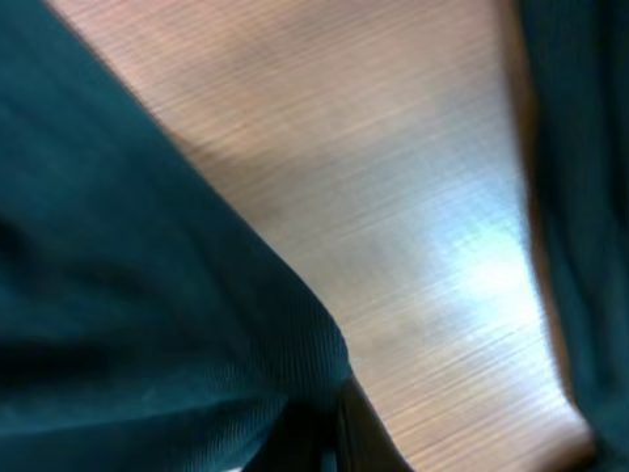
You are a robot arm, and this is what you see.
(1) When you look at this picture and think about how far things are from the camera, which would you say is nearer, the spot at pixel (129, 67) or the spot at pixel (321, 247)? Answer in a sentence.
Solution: The spot at pixel (129, 67) is nearer the lens.
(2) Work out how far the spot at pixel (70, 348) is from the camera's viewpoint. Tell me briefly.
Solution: Roughly 17.7 cm.
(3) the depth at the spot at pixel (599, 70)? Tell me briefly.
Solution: Estimated at 16.6 cm.
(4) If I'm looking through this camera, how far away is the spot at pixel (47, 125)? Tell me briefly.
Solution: About 15.2 cm from the camera.
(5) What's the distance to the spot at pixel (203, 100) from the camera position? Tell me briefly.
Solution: Somewhere near 15.8 cm.
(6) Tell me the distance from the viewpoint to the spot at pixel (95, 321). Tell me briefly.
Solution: 17.5 cm.
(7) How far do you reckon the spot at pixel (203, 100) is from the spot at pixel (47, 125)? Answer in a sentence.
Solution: My estimate is 5.5 cm.
